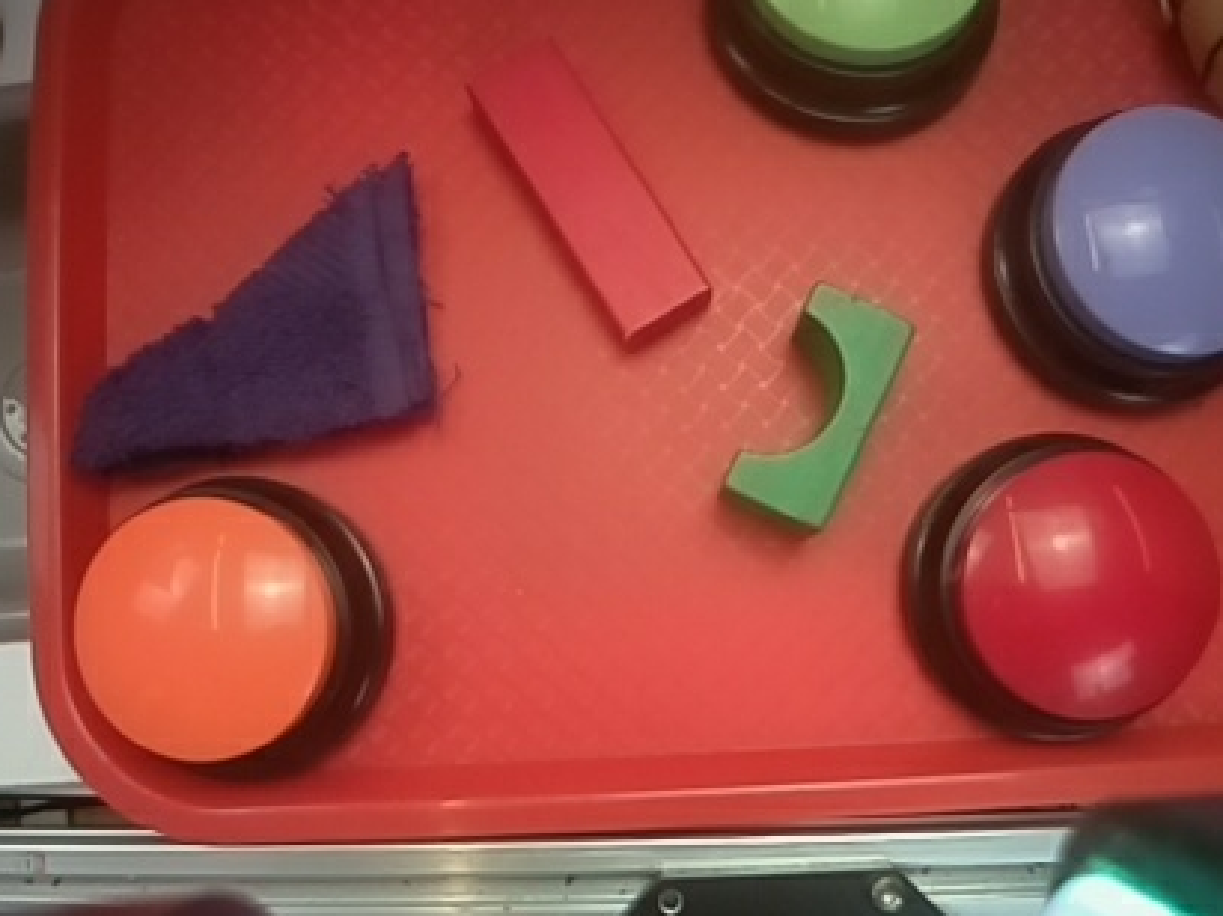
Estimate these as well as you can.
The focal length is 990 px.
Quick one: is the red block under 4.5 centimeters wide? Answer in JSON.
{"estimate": true}
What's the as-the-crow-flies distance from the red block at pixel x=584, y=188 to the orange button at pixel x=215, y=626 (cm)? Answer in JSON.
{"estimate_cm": 15.9}
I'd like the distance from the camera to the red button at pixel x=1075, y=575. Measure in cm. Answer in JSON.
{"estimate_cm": 25.0}
